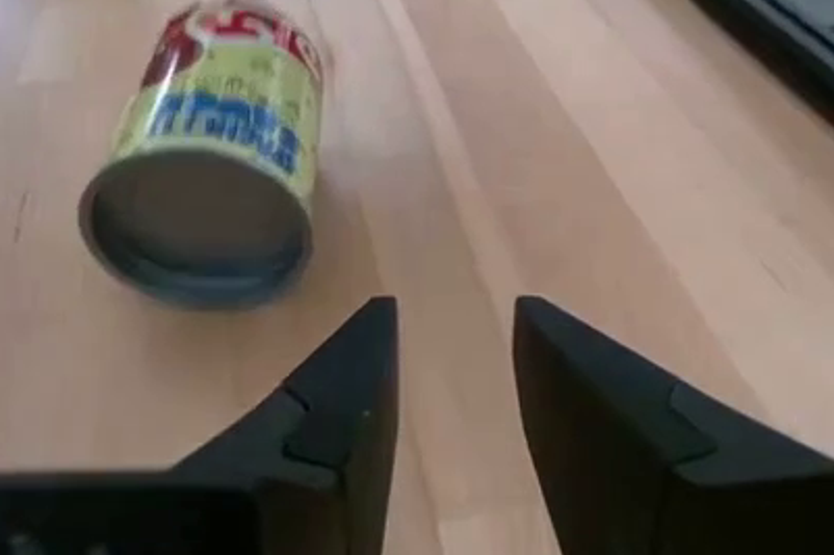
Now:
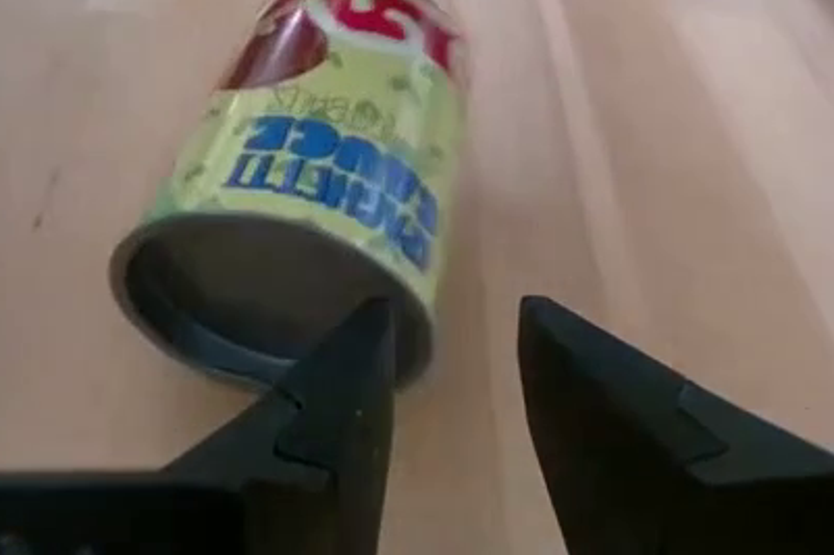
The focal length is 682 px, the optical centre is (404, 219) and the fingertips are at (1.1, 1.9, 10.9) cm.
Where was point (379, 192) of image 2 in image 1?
[250, 128]
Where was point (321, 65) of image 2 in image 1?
[200, 60]
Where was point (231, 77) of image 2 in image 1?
[142, 82]
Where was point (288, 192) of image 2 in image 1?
[187, 134]
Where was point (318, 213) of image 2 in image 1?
[210, 143]
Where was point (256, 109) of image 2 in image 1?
[161, 91]
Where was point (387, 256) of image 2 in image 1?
[261, 163]
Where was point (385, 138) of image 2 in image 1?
[251, 97]
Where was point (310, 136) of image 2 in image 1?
[198, 100]
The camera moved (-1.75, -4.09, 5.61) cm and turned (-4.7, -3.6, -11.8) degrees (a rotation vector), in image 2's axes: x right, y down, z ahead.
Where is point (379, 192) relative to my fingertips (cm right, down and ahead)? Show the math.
In image 1: (250, 128)
Lens distortion: small
Without the rotation = (250, 128) rotated by (4.7, 3.6, 11.8) degrees = (320, 46)
Parallax in y = 46 - 192 = -146 px
Pixels from centre = 46 - 219 = -173 px
Depth = (focal length × move down - pixels from centre × move ahead) / parallax = (682 × (-4.09) - (-173) × 5.61) / (-146) = (-2789.38 - (-970.53)) / (-146) = -1818.85 / (-146) = 12.5 cm
Right of the camera = (x - centre x) × depth / focal length = (379 - 404) × 12.5 / 682 = -0.5 cm
Down from the camera = (y - centre y) × depth / focal length = (192 - 219) × 12.5 / 682 = -0.5 cm
From the fingertips = (right, down, depth) - fingertips = (-0.5, -0.5, 12.5) - (1.1, 1.9, 10.9) = (-1.6, -2.4, 1.6) cm
Between the fingers? no
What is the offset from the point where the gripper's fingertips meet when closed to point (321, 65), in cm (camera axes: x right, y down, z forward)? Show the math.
In image 1: (200, 60)
Lens distortion: small
Without the rotation = (200, 60) rotated by (4.7, 3.6, 11.8) degrees = (284, -32)
Parallax in y = -32 - 65 = -97 px
Pixels from centre = -32 - 219 = -251 px
Depth = (focal length × move down - pixels from centre × move ahead) / parallax = (682 × (-4.09) - (-251) × 5.61) / (-97) = (-2789.38 - (-1408.11)) / (-97) = -1381.27 / (-97) = 14.2 cm
Right of the camera = (x - centre x) × depth / focal length = (321 - 404) × 14.2 / 682 = -1.7 cm
Down from the camera = (y - centre y) × depth / focal length = (65 - 219) × 14.2 / 682 = -3.2 cm
From the fingertips = (right, down, depth) - fingertips = (-1.7, -3.2, 14.2) - (1.1, 1.9, 10.9) = (-2.8, -5.1, 3.3) cm
Between the fingers? no
